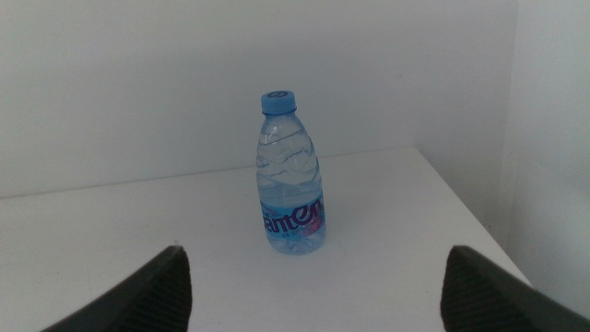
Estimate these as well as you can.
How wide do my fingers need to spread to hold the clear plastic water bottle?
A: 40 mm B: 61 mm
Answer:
B: 61 mm
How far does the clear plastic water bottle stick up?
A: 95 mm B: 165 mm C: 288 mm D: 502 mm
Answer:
B: 165 mm
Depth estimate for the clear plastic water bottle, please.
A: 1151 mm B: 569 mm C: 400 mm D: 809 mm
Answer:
C: 400 mm
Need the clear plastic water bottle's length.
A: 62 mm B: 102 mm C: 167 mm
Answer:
C: 167 mm
